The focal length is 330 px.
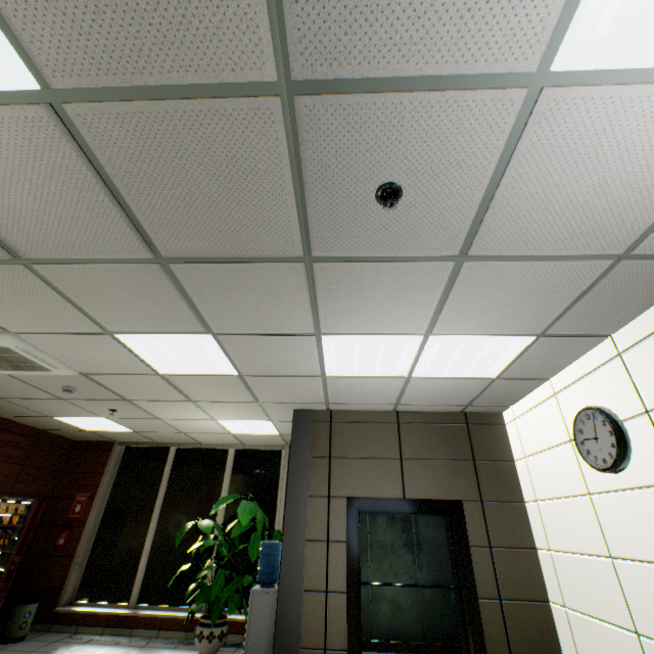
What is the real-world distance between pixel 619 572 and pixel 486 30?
4045 mm

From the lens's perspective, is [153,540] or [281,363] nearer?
[281,363]

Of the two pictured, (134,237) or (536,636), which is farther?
(536,636)

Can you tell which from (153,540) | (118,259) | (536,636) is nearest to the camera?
(118,259)

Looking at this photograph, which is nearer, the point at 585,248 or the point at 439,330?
the point at 585,248

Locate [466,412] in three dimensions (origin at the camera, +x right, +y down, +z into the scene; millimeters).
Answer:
(2086, 1276, 4891)

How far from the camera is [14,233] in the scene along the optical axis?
206 cm

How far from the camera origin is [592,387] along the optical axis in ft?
10.2

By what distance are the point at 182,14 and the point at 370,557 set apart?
293 inches

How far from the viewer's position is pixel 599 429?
2936mm

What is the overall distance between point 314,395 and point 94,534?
6144 millimetres

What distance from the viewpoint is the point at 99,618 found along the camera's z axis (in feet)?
19.5

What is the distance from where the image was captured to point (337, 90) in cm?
134

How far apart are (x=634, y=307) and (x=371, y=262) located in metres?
2.12

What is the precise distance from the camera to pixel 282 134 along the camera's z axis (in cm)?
149

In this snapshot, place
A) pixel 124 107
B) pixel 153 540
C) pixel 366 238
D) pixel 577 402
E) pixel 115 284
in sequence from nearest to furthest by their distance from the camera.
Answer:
1. pixel 124 107
2. pixel 366 238
3. pixel 115 284
4. pixel 577 402
5. pixel 153 540

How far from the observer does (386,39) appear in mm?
1186

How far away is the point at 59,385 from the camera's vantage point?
4.45 meters

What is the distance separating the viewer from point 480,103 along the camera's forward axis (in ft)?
4.44

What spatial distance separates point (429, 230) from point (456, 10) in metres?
0.98

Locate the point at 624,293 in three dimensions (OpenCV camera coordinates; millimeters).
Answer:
(2176, -243, 2389)

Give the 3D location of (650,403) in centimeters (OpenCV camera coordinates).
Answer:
(249, 59, 252)

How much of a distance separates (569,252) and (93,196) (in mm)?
2840
